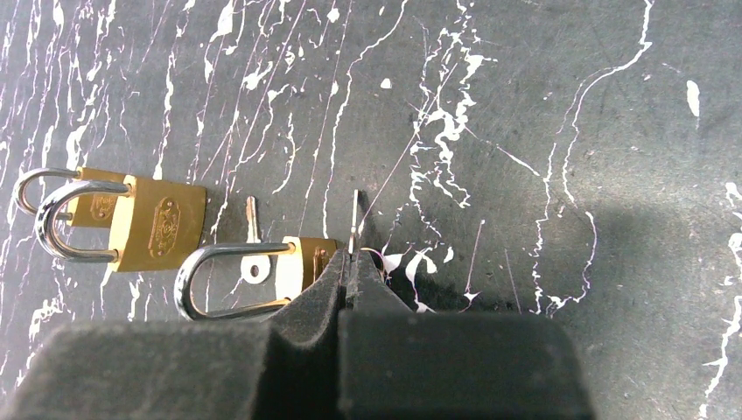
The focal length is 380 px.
**What width must the gripper clear to close on the padlock at pixel (161, 206) in m?**
approx. 0.046 m

**Estimate the camera's range to the key at pixel (251, 269). Use m.**
approx. 0.189 m

**What is the distance between the camera and the padlock at pixel (161, 206) in m?**
approx. 0.190 m

